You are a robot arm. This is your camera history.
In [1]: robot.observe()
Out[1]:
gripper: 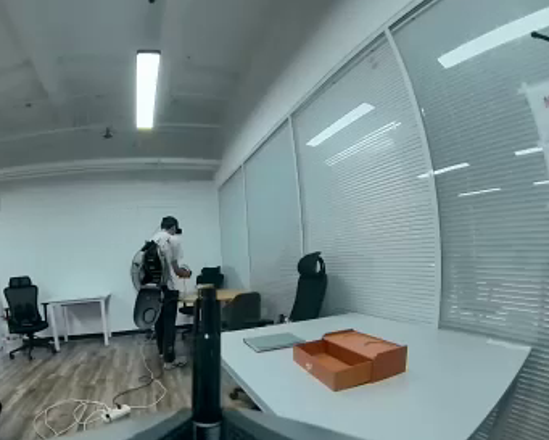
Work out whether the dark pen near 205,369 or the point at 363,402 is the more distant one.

the point at 363,402

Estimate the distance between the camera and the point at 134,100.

331 centimetres

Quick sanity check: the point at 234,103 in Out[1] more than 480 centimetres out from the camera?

no

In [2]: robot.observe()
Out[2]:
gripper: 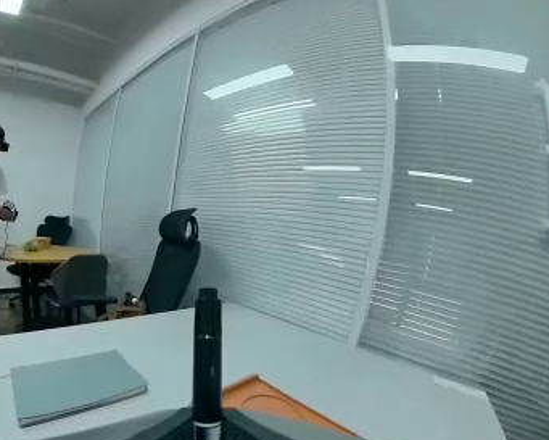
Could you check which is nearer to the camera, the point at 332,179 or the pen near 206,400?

the pen near 206,400

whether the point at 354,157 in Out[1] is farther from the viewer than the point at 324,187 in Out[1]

no

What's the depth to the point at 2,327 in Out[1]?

205 centimetres

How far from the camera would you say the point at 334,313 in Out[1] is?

173 centimetres

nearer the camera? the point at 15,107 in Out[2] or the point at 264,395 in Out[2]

the point at 264,395 in Out[2]

